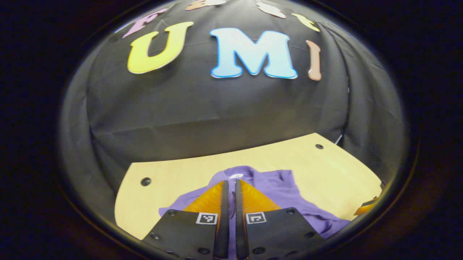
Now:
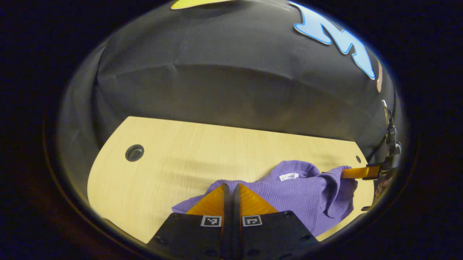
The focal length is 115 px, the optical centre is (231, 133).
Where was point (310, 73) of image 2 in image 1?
[232, 107]
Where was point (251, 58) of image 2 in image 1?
[192, 113]
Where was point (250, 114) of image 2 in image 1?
[206, 145]
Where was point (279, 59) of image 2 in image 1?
[208, 107]
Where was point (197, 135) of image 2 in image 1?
[179, 166]
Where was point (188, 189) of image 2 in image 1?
[180, 193]
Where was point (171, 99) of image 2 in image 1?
[158, 147]
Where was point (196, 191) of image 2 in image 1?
[184, 194]
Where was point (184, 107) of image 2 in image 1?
[167, 151]
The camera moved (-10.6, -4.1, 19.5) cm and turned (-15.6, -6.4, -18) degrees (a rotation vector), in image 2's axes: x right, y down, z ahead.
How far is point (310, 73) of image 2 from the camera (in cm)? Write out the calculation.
Match in image 1: (232, 107)
Lens distortion: too large to triangulate
Depth by eye ~ 21.9 cm
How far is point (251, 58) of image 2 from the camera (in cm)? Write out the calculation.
Match in image 1: (192, 113)
Lens distortion: too large to triangulate
Depth by eye ~ 21.7 cm
